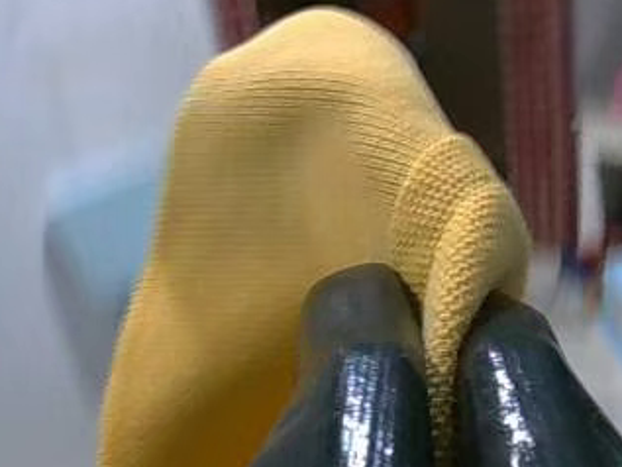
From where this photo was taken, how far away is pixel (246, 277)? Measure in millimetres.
115mm.

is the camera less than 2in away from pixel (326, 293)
No.

